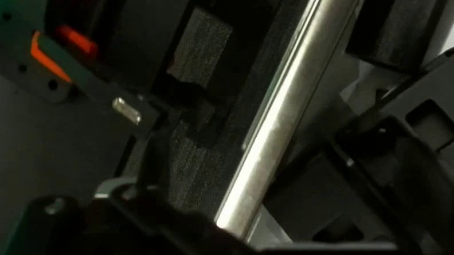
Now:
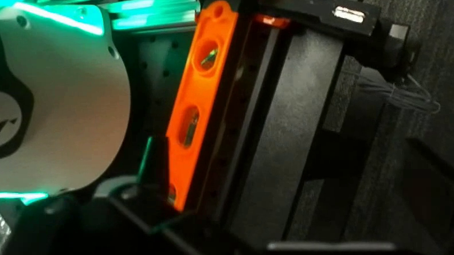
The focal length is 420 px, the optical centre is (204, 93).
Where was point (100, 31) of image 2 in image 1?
out of view
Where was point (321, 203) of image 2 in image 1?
[217, 71]
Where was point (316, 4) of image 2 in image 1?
out of view
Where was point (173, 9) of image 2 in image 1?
out of view
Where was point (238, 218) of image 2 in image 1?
out of view
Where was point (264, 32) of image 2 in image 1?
out of view
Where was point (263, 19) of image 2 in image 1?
out of view
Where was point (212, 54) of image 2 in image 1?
out of view
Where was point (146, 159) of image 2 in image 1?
on the gripper
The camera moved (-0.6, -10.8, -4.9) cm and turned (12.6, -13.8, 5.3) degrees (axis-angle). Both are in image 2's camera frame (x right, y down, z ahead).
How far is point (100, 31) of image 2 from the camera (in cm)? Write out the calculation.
In image 1: out of view, so can't triangulate
Depth by eye ≈ 35.4 cm
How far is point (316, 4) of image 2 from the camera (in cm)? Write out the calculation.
In image 1: out of view, so can't triangulate
Depth by eye ≈ 26.5 cm
